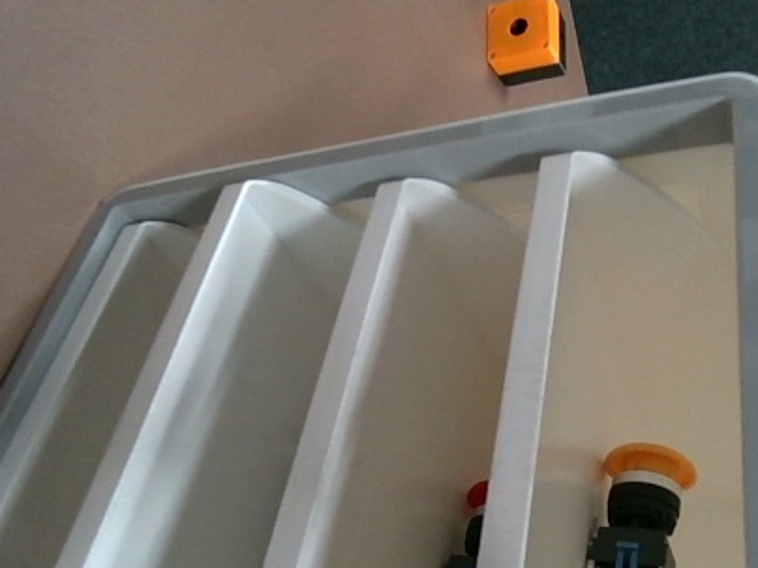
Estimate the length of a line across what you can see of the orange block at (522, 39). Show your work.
Real span ≈ 8.6 cm
Endpoints: (489, 46), (564, 31)
Span in pixels = sqrt((564 - 489)^2 + (46 - 31)^2) = 76 px
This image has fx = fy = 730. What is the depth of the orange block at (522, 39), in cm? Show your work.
Distance = focal length * real span / span in pixels = 730 * 8.6 / 76 = 82.6 cm
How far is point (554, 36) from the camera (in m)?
0.80
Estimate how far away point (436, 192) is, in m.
0.28
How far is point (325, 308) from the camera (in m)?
0.33
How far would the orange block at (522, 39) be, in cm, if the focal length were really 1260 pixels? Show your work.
Distance = focal length * real span / span in pixels = 1260 * 8.6 / 76 = 142.6 cm
